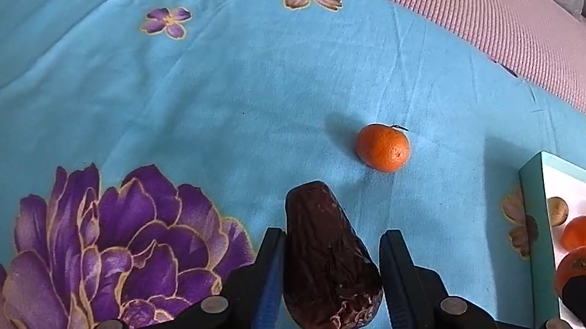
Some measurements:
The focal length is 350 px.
Which one is deeper in the image, the large dark wrinkled fruit at (334, 294) or the small orange at (382, 146)?
A: the small orange
B: the large dark wrinkled fruit
A
Confirm or deny: the small orange at (382, 146) is wider than 7 centimeters.
A: No
B: Yes
A
How far is the large dark wrinkled fruit at (334, 294) away from the small orange at (382, 146)?
A: 13.5 centimeters
B: 21.4 centimeters
A
